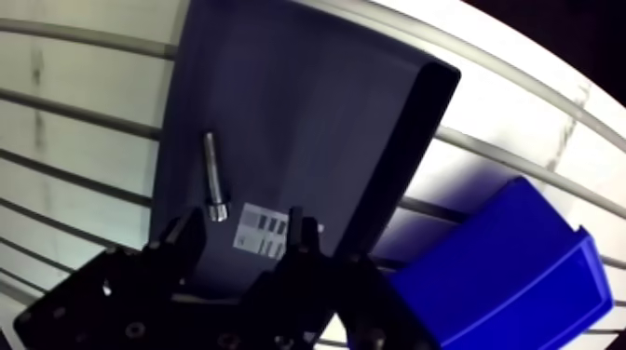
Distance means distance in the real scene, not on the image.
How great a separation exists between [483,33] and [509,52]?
20 millimetres

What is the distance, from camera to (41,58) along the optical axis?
16.8 centimetres

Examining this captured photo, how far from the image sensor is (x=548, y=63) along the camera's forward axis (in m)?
0.170

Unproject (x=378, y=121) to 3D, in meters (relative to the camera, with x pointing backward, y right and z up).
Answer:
(-0.185, 0.037, 0.033)

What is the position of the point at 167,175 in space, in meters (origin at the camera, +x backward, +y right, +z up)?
(-0.190, -0.080, 0.005)

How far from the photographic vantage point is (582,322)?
0.602 feet

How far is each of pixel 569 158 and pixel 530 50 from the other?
8.6 centimetres

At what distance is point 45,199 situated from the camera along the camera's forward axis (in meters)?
0.219

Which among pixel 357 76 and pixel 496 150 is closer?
pixel 357 76

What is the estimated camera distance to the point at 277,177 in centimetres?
20.1

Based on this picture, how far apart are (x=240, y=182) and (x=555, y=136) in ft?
0.669

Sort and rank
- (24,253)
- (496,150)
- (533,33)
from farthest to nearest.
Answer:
(24,253) > (496,150) > (533,33)

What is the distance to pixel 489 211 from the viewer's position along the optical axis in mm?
209

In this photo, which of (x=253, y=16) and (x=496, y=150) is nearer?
(x=253, y=16)

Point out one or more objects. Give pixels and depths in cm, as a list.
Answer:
- blue bin [503,271]: 17.2 cm

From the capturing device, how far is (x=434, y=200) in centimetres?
21.6

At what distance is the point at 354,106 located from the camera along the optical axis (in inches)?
7.13

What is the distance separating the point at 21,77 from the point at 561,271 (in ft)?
1.343
